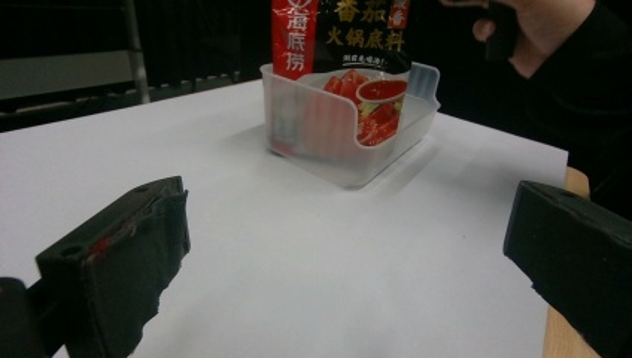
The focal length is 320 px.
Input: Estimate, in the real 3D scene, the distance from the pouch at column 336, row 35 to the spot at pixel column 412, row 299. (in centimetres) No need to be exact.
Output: ~25 centimetres
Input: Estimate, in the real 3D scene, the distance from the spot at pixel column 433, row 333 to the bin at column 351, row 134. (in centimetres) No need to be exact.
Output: ~17 centimetres
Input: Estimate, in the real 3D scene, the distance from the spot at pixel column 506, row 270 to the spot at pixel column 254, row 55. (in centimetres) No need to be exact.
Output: ~148 centimetres
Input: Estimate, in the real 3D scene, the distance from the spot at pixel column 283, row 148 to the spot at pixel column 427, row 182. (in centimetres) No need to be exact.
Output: ~16 centimetres
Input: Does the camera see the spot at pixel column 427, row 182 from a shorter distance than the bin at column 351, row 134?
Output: no
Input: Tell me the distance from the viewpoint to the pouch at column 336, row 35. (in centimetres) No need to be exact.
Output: ~32 centimetres
